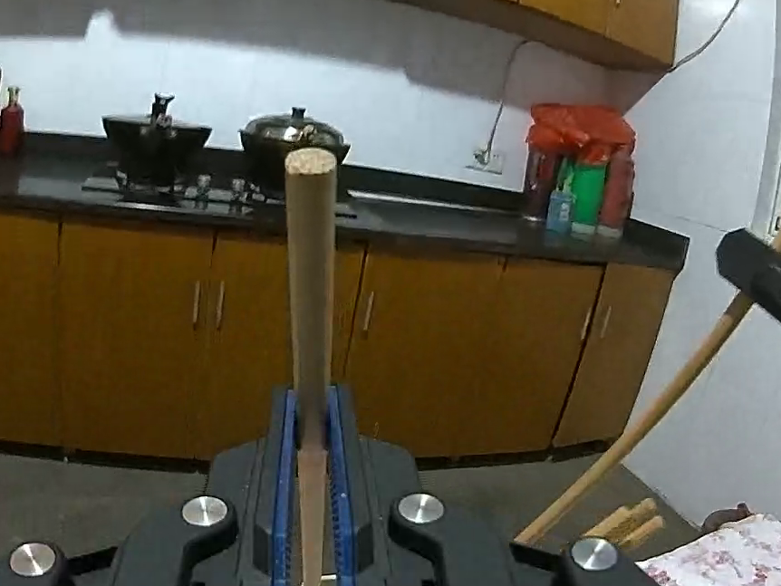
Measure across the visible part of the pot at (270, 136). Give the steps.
True span ≈ 27.0 cm
Edge pixels: (245, 167), (329, 125)
Apparent span = √((329 − 245)² + (167 − 125)²) = 94 px
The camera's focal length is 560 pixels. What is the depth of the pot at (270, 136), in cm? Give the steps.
Distance from the camera = focal length × true span ÷ apparent span = 560 × 27.0 ÷ 94 = 160.9 cm
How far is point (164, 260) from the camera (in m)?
1.320
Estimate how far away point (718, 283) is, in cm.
149.8
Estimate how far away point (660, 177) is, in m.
1.803
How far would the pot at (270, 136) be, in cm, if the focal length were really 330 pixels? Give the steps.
Distance from the camera = focal length × true span ÷ apparent span = 330 × 27.0 ÷ 94 = 94.8 cm
